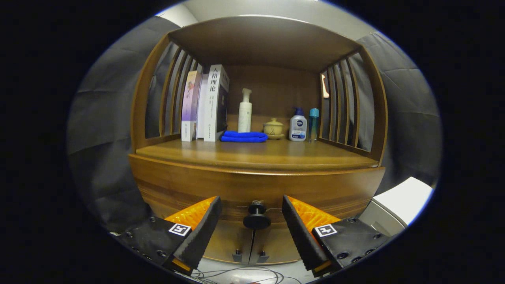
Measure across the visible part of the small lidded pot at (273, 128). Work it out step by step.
Actual size ≈ 6.8 cm
Edge pixels: (263, 128), (283, 128)
Size in the image = 283 - 263 = 20 px
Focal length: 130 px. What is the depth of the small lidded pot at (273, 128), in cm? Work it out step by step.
Depth = focal length × actual size / size in the image = 130 × 6.8 / 20 = 44.2 cm
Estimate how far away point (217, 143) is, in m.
0.33
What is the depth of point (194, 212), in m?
0.10
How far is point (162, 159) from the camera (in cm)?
18.5
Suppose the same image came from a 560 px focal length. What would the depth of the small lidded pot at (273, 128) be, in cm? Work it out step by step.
Depth = focal length × actual size / size in the image = 560 × 6.8 / 20 = 190.4 cm
